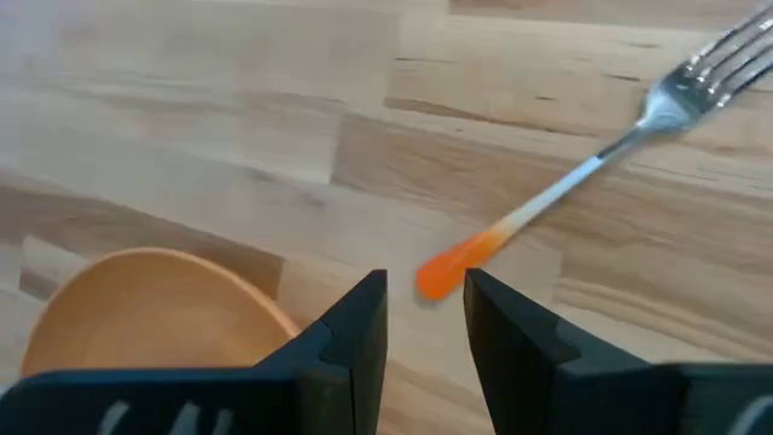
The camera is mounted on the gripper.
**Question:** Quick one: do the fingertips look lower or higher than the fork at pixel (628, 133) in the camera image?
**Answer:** Lower

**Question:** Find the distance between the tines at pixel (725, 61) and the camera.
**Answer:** About 6 inches

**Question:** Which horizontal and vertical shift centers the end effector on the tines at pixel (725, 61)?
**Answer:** 5 inches to the right; 2 inches up

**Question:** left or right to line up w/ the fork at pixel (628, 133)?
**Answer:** Right

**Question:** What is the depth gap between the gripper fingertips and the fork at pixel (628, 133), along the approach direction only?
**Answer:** About 3 inches

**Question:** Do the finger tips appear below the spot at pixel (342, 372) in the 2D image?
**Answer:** No

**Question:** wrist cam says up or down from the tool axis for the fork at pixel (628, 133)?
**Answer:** Up

